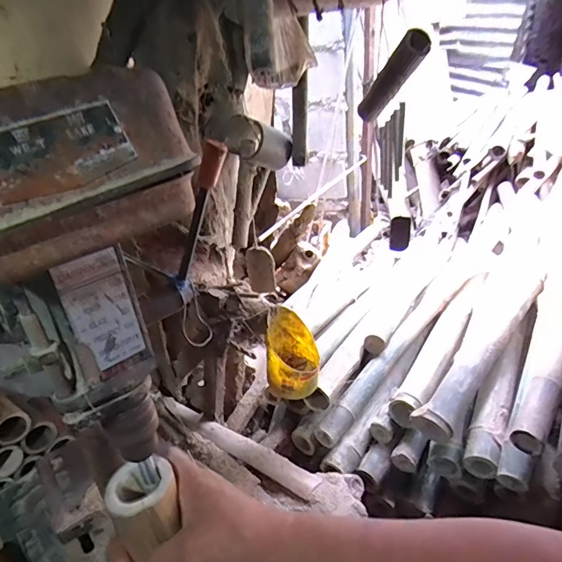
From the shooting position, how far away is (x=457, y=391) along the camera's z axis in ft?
2.579

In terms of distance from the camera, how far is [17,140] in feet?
0.646

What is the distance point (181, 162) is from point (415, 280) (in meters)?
1.342

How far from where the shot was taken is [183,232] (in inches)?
31.49

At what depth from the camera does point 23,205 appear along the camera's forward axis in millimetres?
204

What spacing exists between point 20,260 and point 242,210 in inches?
23.07

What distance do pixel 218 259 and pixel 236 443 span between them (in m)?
0.350

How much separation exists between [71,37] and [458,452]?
0.997 metres

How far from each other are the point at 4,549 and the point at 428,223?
1872mm

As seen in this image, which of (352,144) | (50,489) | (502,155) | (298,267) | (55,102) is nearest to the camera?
(55,102)

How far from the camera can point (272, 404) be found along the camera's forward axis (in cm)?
92.4

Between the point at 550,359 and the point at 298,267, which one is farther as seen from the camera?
the point at 298,267

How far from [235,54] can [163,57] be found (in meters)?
0.114

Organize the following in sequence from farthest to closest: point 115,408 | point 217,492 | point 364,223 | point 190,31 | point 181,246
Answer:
point 364,223 → point 181,246 → point 190,31 → point 217,492 → point 115,408

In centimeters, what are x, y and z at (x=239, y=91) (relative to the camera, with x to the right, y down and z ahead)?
(-6.8, -31.0, 70.0)

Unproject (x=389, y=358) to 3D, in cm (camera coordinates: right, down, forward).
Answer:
(24.0, 17.2, 95.0)

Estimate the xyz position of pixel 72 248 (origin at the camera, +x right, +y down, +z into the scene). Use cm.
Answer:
(-11.0, -1.7, 22.6)

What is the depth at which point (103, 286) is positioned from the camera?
282 millimetres

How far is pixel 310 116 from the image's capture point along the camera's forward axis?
2.089 meters

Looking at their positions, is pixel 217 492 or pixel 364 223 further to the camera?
pixel 364 223

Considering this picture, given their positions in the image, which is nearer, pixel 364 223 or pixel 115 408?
pixel 115 408

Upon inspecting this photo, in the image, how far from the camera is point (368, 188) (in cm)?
228.0

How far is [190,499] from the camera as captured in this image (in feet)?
1.168
